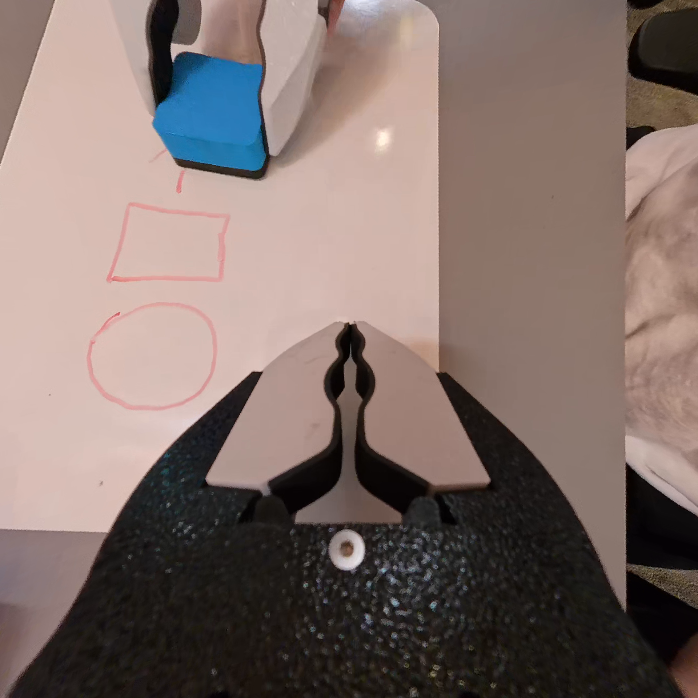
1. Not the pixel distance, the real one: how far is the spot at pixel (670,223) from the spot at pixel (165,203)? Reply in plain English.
My estimate is 32.0 cm.
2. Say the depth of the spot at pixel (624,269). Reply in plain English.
The spot at pixel (624,269) sits about 16.8 cm away.
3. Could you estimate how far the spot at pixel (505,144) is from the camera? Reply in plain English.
About 17.9 cm.
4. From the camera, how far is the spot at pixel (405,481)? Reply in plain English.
Somewhere near 6.5 cm.
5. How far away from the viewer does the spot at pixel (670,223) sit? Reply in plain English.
20.0 cm from the camera.
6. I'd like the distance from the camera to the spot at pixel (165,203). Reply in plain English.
Close to 15.5 cm.
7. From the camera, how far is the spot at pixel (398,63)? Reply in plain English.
It's about 18.4 cm away.
